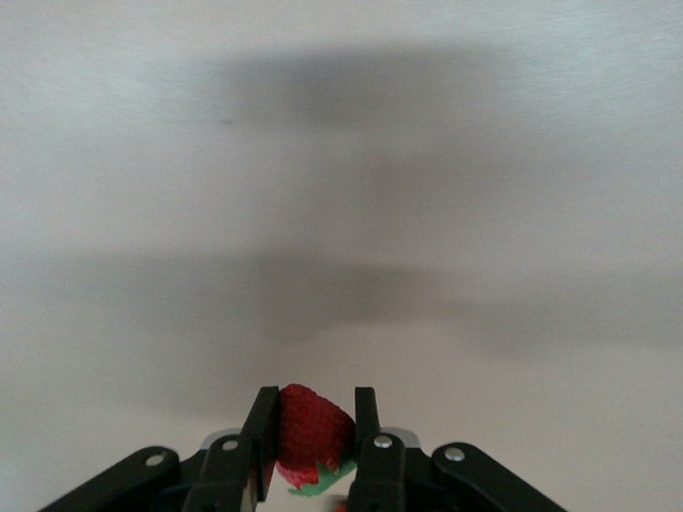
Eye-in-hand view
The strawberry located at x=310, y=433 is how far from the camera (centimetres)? about 14.5 cm
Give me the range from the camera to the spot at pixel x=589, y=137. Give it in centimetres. about 17.7 cm
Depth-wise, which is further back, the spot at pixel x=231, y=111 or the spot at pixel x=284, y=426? the spot at pixel x=231, y=111
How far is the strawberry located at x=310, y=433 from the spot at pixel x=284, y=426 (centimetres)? about 1.0 cm
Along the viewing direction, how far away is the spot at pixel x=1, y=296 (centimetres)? about 31.8 cm
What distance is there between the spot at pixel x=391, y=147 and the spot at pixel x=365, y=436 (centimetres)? about 13.4 cm
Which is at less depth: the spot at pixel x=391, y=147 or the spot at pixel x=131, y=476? the spot at pixel x=131, y=476
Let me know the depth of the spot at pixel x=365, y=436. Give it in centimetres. about 12.0 cm
